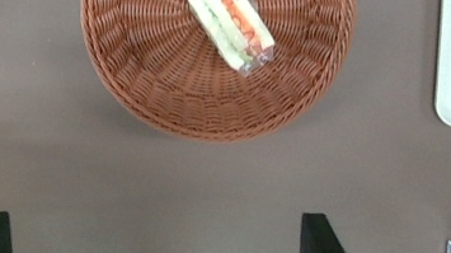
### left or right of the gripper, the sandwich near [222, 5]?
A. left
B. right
B

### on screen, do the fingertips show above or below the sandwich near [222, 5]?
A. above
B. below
B

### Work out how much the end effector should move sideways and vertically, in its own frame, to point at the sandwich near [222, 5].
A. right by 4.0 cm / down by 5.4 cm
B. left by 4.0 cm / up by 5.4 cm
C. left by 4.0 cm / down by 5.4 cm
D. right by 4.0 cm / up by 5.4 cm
D

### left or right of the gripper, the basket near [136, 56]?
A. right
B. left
B

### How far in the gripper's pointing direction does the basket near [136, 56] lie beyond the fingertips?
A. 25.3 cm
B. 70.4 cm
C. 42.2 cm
C

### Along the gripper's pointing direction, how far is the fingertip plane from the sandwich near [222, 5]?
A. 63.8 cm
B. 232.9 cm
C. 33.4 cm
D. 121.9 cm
C

